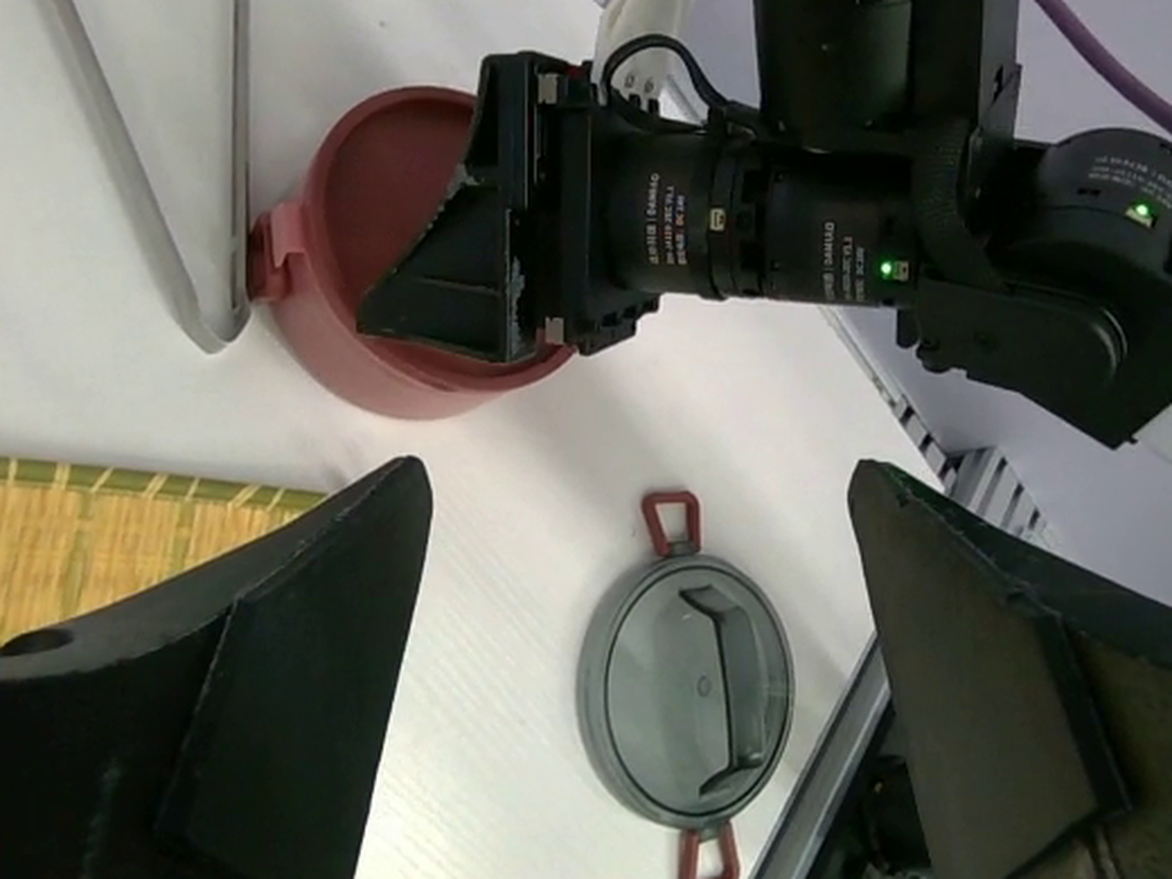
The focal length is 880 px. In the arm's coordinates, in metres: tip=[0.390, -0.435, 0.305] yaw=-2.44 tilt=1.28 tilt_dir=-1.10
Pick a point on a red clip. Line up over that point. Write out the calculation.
Red clip: pixel (690, 544)
Spot straight below the gripper: (231, 596)
Error right in the image: about 0.242 m
Error up in the image: about 0.046 m
Image right, in the arm's axes = (cos(yaw), sin(yaw)) = (cos(-2.44), sin(-2.44)) = (-0.764, -0.645)
Image up, in the arm's axes = (-sin(yaw), cos(yaw)) = (0.645, -0.764)
Move = error right * image right + error up * image up = 0.242 * (-0.764, -0.645) + 0.046 * (0.645, -0.764) = (-0.155, -0.191) m
Goal = tip + move = (0.390, -0.435) + (-0.155, -0.191) = (0.235, -0.626) m
Distance to move = sqrt((-0.155)^2 + (-0.191)^2) = 0.246 m
Already lined up (within 0.02 m)? 0.246 >= 0.02, so no
